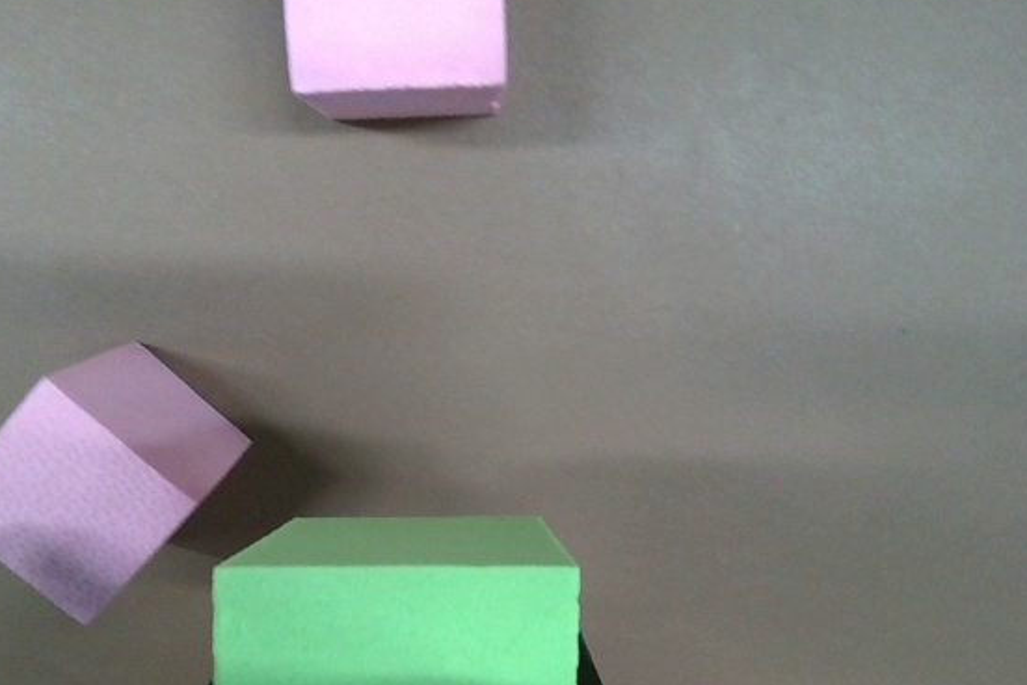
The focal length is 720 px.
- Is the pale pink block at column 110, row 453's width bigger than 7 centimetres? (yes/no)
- No
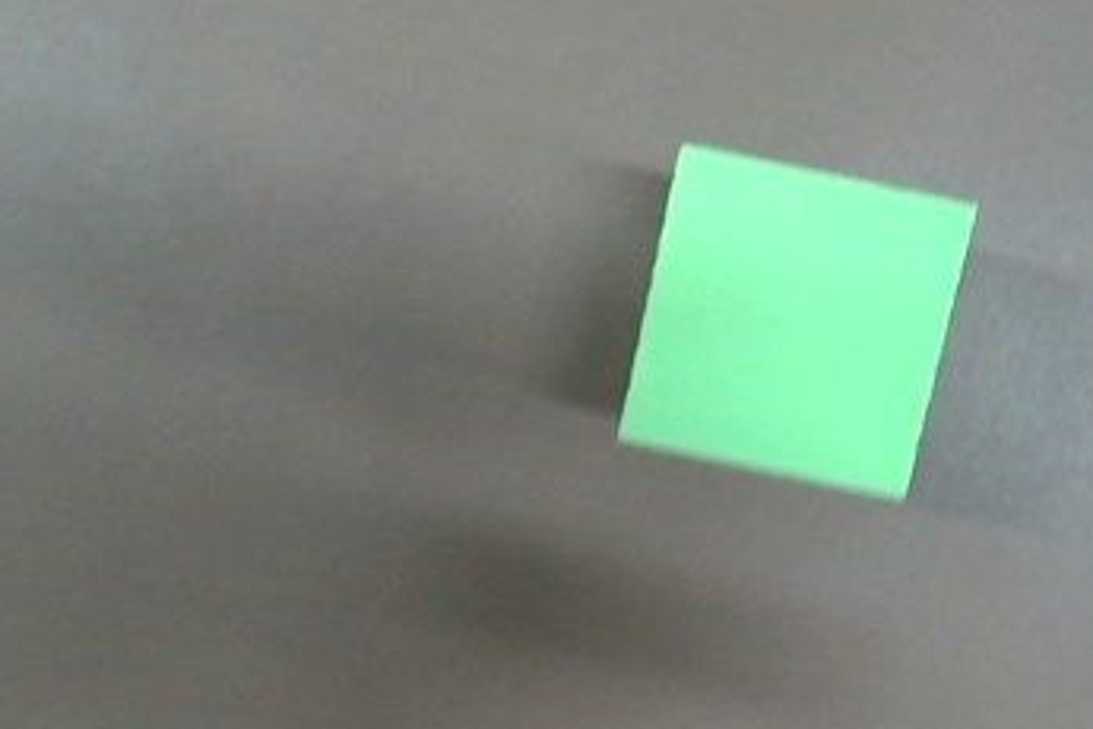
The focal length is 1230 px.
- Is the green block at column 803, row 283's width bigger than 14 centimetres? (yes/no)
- No
